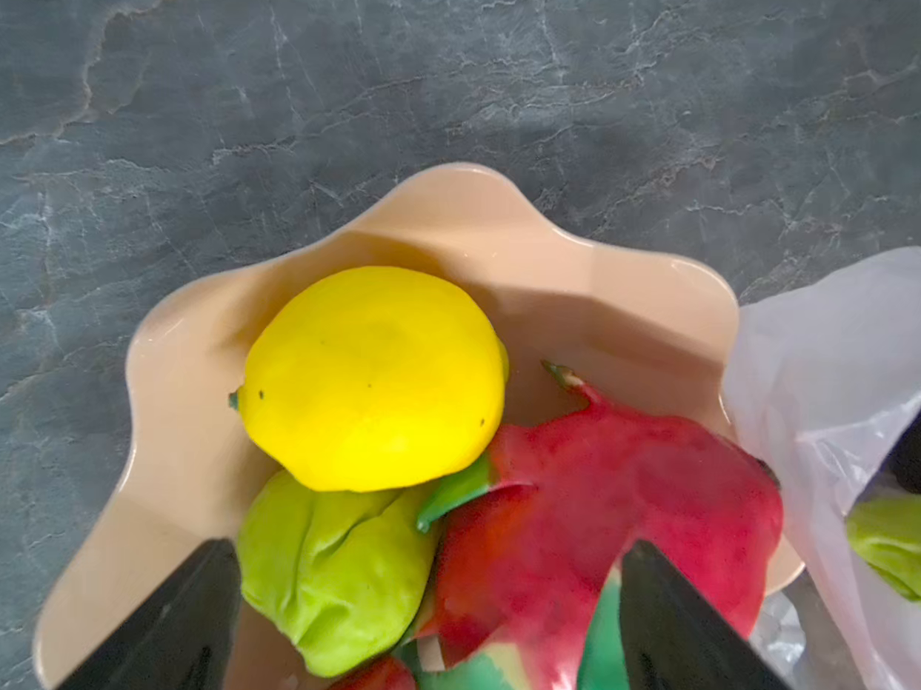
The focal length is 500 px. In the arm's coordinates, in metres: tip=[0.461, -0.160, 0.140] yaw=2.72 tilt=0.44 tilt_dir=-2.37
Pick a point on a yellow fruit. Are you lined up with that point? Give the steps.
Yellow fruit: pixel (372, 380)
Going straight down, the gripper lands at: (391, 476)
Error right in the picture ≈ -0.004 m
Error up in the picture ≈ 0.024 m
Picture right, in the arm's axes = (cos(yaw), sin(yaw)) = (cos(2.72), sin(2.72)) = (-0.912, 0.409)
Picture up, in the arm's axes = (-sin(yaw), cos(yaw)) = (-0.409, -0.912)
Move = error right × picture right + error up × picture up = -0.004 × (-0.912, 0.409) + 0.024 × (-0.409, -0.912) = (-0.006, -0.024) m
Target = tip + move = (0.461, -0.160) + (-0.006, -0.024) = (0.455, -0.184) m
Length of the move = √((-0.006)² + (-0.024)²) = 0.025 m
Lined up (within 0.02 m)? 0.025 ≥ 0.02, so no
